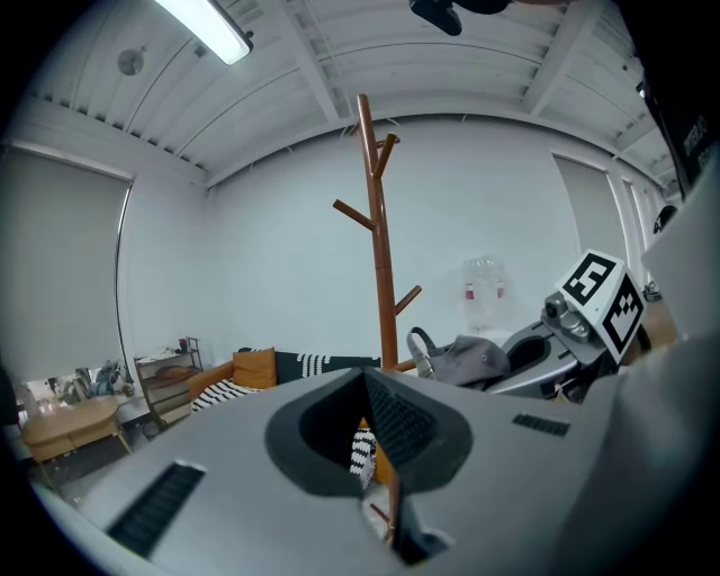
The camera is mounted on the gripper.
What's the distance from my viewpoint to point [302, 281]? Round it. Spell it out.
five feet
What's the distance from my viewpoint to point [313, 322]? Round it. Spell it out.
four feet
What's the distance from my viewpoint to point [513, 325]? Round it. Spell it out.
three feet
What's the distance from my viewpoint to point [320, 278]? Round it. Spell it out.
four feet
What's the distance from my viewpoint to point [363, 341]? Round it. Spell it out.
four feet
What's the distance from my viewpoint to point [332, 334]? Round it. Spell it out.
four feet
